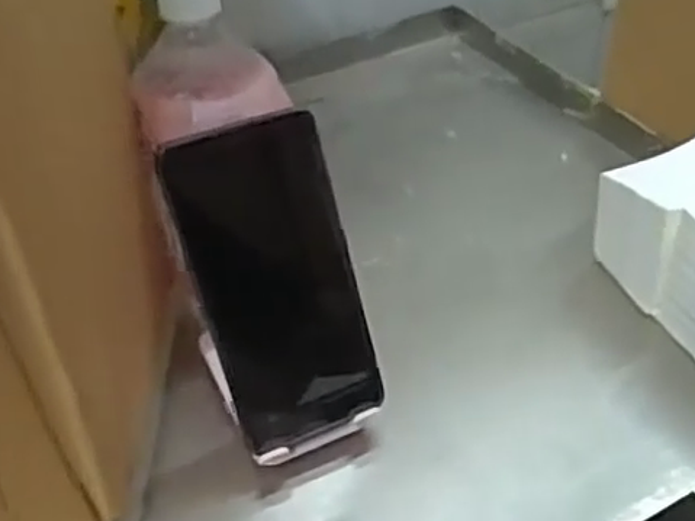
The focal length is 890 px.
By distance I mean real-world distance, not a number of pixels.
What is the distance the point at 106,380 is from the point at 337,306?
0.114 m

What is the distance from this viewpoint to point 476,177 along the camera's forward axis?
0.664 meters

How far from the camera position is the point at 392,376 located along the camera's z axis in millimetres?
510

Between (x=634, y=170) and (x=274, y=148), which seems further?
(x=634, y=170)

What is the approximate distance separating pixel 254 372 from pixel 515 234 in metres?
0.232

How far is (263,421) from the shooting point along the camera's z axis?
0.454 metres

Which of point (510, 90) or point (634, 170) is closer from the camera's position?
point (634, 170)

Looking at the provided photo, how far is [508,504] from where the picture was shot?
44.3cm

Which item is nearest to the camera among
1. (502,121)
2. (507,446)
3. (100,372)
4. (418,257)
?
(100,372)

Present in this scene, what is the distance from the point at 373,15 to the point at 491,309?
0.364 meters

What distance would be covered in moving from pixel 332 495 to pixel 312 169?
0.170 meters

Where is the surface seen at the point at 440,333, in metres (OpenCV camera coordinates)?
(0.056, 0.044, 0.535)

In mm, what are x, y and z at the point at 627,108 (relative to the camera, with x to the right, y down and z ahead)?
(206, -112, 640)

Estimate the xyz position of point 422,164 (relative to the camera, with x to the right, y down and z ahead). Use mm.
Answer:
(59, -74, 688)

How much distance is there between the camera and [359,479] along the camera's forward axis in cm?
47.1

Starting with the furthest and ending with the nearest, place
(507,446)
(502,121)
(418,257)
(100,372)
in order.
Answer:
(502,121)
(418,257)
(507,446)
(100,372)

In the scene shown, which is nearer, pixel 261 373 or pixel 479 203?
pixel 261 373

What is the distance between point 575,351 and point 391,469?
13.1 cm

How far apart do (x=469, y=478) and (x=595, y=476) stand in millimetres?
66

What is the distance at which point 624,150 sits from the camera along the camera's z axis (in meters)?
0.657

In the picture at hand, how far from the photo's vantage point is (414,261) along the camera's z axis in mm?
590

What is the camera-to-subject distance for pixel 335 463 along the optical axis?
0.479 meters

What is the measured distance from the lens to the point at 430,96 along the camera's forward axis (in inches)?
30.66
